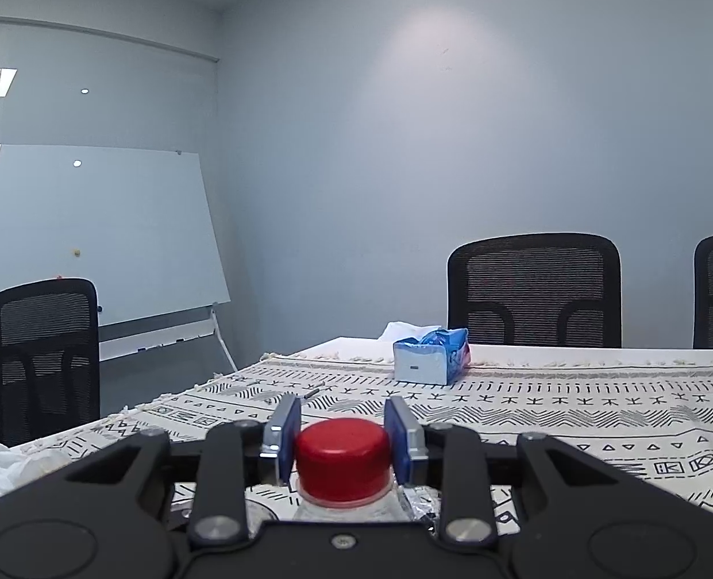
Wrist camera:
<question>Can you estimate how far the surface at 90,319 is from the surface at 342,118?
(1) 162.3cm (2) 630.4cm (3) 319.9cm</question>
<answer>(1)</answer>
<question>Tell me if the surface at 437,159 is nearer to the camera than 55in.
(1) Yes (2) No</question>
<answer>(2)</answer>
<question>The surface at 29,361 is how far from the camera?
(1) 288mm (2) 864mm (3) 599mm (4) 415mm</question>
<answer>(2)</answer>
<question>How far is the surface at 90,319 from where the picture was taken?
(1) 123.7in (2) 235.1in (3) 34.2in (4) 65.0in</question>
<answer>(3)</answer>
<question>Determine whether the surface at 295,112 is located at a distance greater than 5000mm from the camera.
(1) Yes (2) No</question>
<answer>(2)</answer>
